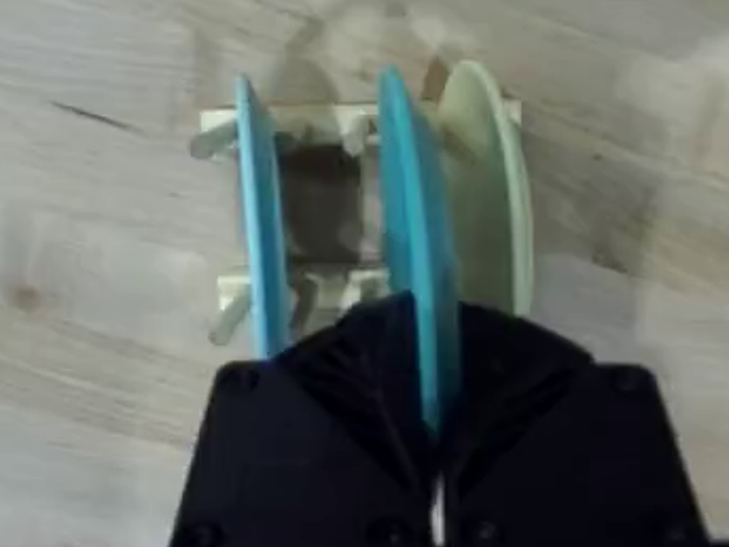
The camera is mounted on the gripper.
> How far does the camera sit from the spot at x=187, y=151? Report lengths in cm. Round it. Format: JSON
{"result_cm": 33}
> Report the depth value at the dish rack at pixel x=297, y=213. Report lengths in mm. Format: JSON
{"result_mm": 332}
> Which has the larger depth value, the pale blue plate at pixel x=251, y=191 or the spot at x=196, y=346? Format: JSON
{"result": "spot at x=196, y=346"}
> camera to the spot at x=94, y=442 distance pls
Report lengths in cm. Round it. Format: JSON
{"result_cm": 36}
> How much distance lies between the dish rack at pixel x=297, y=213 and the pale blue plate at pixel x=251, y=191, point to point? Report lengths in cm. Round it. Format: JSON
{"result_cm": 10}
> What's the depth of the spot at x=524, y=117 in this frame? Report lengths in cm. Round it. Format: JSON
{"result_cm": 32}
